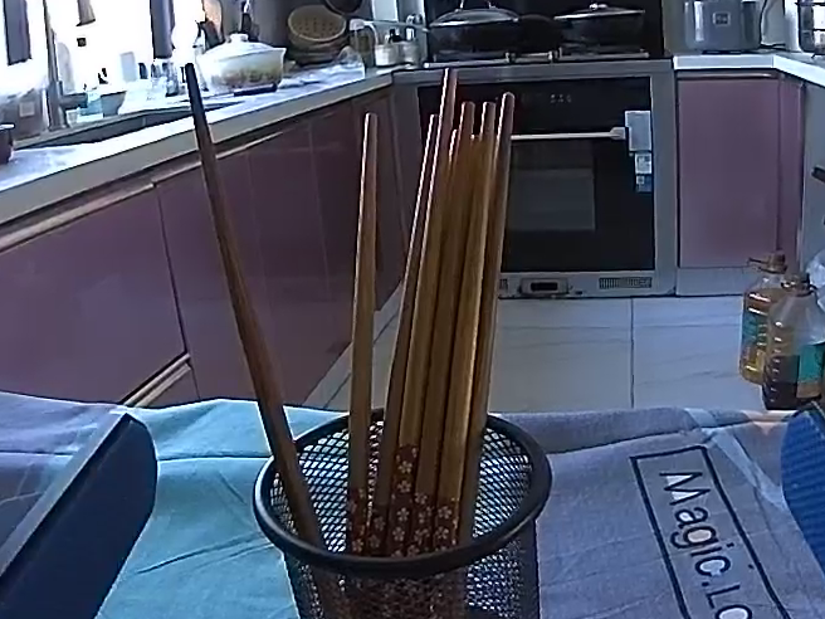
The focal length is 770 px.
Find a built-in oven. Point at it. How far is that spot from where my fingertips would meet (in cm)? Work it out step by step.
Where the fingertips would meet: pixel (470, 420), depth ≈ 12.9 cm
Built-in oven: pixel (595, 125), depth ≈ 243.9 cm
Forward = object depth - fingertip depth = 243.9 - 12.9 = 231.0 cm
Right of the fingertips ≈ 41.7 cm
Down from the fingertips ≈ -30.0 cm
Total distance = √(forward² + right² + down²) = √(231.0² + 41.7² + (-30.0)²) = 236.6 cm
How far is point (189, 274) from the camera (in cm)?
131.5
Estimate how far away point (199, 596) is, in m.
0.29
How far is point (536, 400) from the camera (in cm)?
194.8
